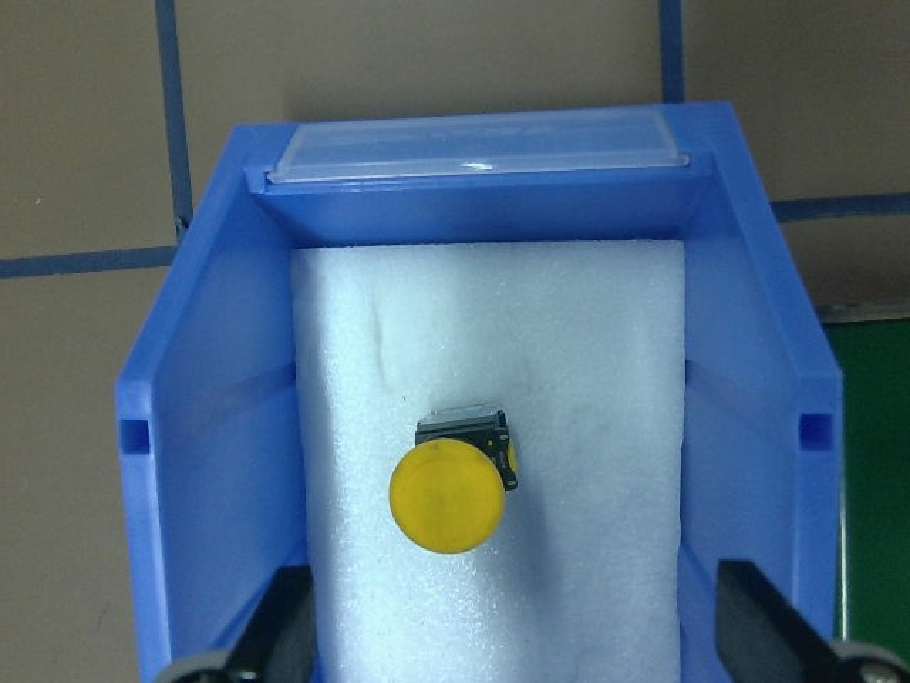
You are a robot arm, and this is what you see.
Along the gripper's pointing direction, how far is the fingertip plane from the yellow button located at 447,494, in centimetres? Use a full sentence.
The gripper's remaining advance to be level with the yellow button located at 447,494 is 5.5 centimetres.

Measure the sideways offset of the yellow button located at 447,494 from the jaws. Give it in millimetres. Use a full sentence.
The off-center distance of the yellow button located at 447,494 from the gripper centerline is 17 millimetres left.

